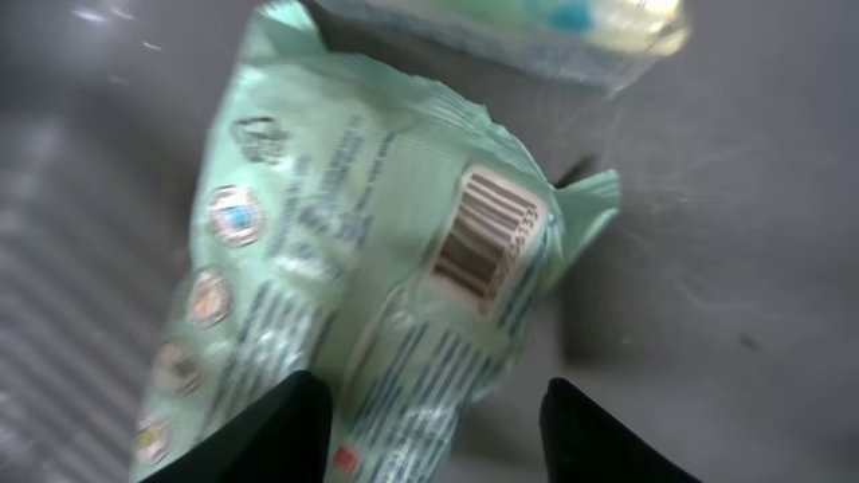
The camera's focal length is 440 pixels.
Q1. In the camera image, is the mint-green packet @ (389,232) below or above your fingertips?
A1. The mint-green packet @ (389,232) appears above the fingertips in the camera image.

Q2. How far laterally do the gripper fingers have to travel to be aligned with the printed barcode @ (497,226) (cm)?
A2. Something like 1.3 cm to the right.

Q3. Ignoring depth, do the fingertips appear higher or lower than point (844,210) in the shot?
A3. In the shot, the fingertips appear lower than point (844,210).

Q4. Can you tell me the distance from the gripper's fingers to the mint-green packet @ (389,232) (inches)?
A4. roughly 1.5 in

